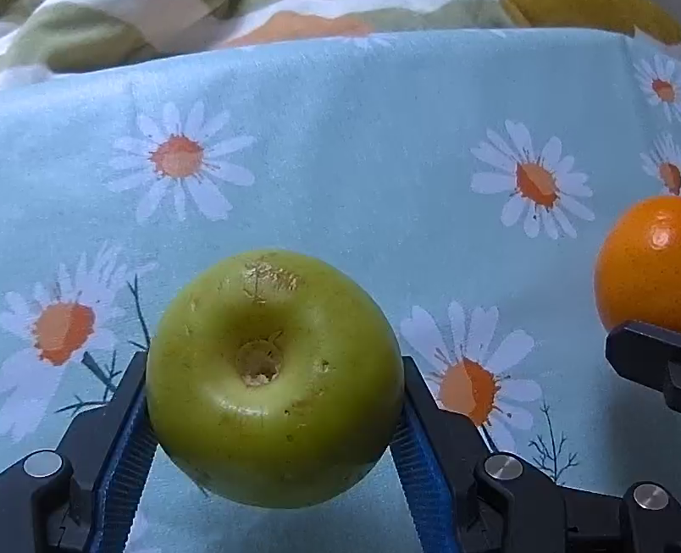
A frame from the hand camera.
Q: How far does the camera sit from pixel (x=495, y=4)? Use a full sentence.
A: Pixel (x=495, y=4) lies at roughly 460 millimeters from the camera.
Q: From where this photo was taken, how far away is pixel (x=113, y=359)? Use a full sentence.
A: The camera depth at pixel (x=113, y=359) is 149 millimeters.
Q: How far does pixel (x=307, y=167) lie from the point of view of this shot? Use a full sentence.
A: Pixel (x=307, y=167) is at a depth of 191 millimeters.
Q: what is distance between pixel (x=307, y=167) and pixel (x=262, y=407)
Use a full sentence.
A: In the real scene, pixel (x=307, y=167) and pixel (x=262, y=407) are separated by 125 millimeters, point to point.
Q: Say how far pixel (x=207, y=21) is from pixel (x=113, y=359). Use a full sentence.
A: Taking depth into account, pixel (x=207, y=21) and pixel (x=113, y=359) are 401 millimeters apart.
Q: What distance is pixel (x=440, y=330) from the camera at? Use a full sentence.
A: From the lens, pixel (x=440, y=330) is about 176 millimeters away.
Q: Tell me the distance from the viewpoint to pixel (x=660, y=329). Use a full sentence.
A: In this image, the depth of pixel (x=660, y=329) is roughly 124 millimeters.
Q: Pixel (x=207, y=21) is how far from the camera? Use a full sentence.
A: Pixel (x=207, y=21) is at a depth of 442 millimeters.
